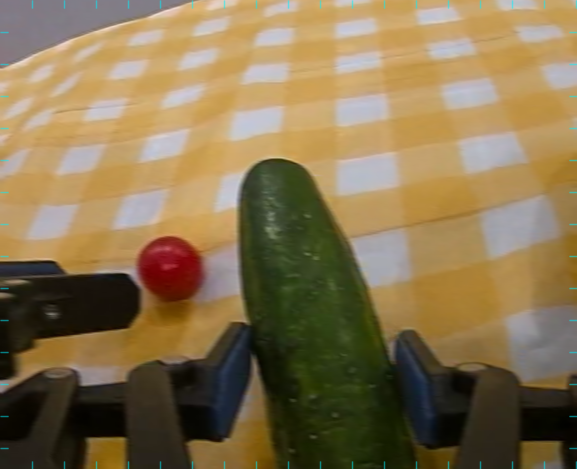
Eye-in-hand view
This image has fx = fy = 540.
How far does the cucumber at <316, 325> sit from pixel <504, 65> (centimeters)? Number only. 24.1
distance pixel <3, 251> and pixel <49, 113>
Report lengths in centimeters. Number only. 15.0
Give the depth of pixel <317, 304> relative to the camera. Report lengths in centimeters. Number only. 14.1
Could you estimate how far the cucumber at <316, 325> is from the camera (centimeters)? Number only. 13.7
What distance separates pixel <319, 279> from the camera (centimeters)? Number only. 14.7
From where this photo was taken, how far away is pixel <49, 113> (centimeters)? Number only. 40.3
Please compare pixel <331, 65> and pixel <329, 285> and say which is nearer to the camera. pixel <329, 285>
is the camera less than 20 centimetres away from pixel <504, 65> No
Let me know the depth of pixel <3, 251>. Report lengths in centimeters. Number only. 29.9
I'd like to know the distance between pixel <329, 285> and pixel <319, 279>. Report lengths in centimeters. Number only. 0.3
